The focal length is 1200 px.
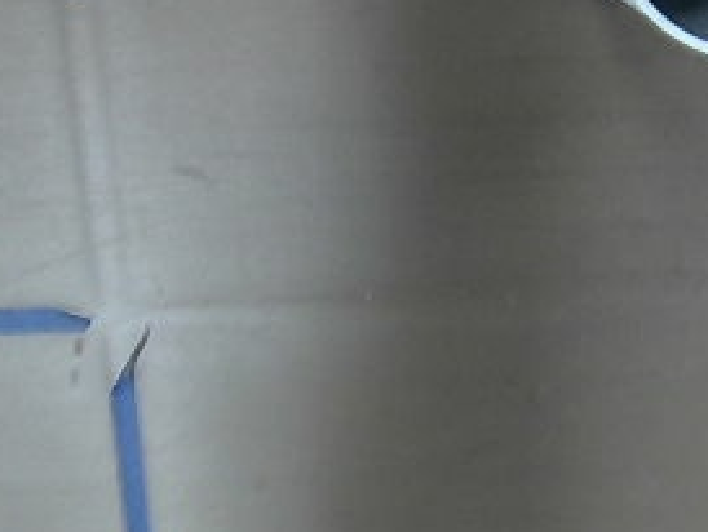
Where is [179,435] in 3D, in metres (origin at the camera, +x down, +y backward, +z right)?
(0.061, -0.431, -0.062)

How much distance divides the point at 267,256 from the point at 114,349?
0.065m

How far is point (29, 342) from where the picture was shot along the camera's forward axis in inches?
16.55

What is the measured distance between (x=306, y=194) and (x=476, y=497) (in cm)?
12.8

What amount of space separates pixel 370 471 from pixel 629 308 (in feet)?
0.357

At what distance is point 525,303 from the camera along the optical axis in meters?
0.410

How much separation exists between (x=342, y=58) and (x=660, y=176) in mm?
111

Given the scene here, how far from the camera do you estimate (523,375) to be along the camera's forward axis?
1.373 ft

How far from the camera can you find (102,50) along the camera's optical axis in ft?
1.262

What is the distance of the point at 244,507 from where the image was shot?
44.0 centimetres

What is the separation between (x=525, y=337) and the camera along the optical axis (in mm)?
414

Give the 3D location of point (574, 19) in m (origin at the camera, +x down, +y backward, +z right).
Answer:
(-0.078, -0.377, 0.070)

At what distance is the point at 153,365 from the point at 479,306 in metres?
0.116

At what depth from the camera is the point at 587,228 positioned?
40.0cm

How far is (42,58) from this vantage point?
386 millimetres

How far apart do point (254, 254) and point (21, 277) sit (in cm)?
8.1

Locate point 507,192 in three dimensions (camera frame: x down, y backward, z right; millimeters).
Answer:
(-25, -397, 51)

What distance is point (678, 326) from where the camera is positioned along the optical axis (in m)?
0.410
